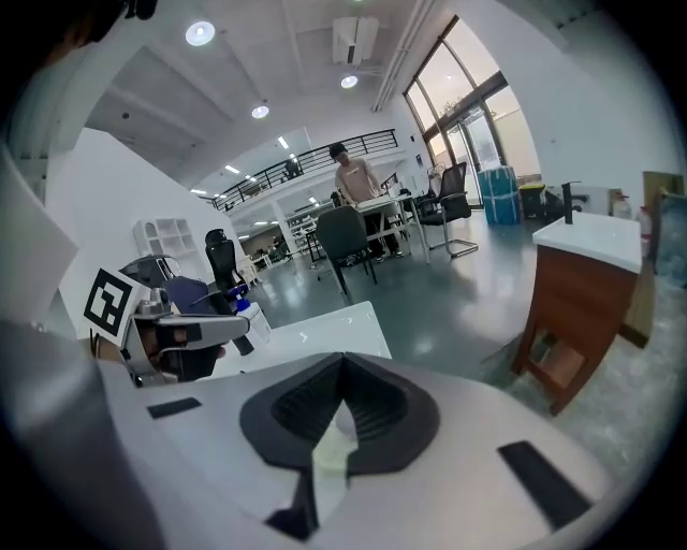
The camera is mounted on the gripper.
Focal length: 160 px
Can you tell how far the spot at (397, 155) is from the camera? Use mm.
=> About 4835mm
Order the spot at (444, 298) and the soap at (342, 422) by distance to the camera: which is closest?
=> The soap at (342, 422)
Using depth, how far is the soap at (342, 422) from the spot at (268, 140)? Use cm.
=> About 686.3cm
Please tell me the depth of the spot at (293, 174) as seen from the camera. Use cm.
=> About 512.2cm
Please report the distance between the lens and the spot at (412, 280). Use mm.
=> About 1384mm
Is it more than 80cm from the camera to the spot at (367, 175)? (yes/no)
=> Yes
